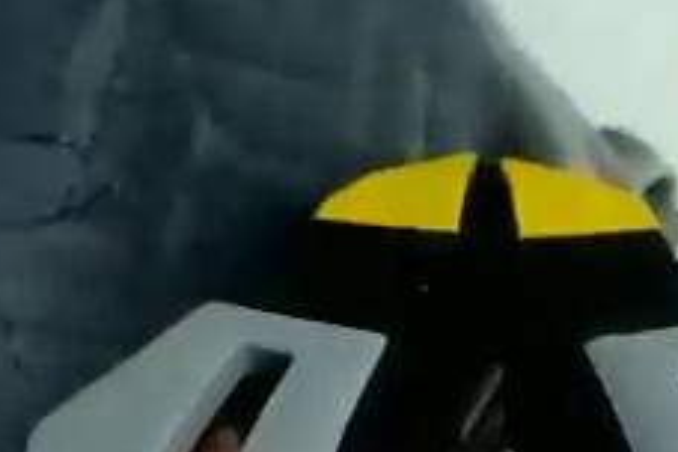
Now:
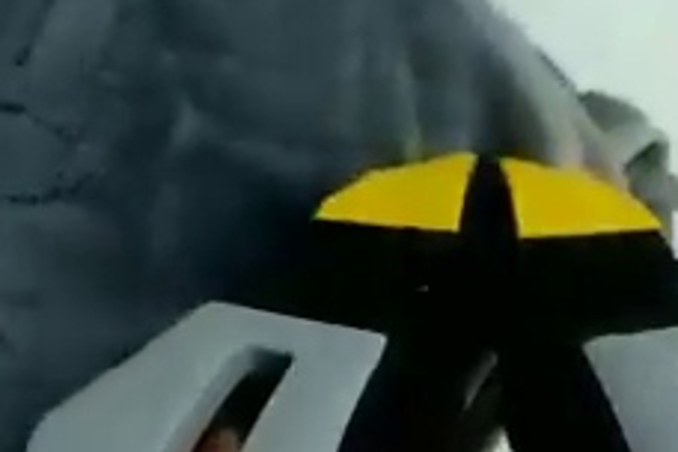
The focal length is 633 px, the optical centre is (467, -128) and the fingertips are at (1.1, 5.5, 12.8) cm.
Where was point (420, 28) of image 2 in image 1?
[435, 39]
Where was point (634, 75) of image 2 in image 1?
[645, 103]
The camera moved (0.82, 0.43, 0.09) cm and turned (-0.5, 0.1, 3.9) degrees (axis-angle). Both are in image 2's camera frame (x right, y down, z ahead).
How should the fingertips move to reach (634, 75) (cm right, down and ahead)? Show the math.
In image 1: (645, 103)
Lens distortion: too large to triangulate
Depth by eye ≈ 19.0 cm
Right of the camera ≈ 5.3 cm
Down from the camera ≈ 6.5 cm
From the fingertips = (right, down, depth) - fingertips = (5.3, 6.5, 19.0) - (1.1, 5.5, 12.8) = (4.2, 1.0, 6.2) cm
If I closed now, would that point be between the fingertips? no
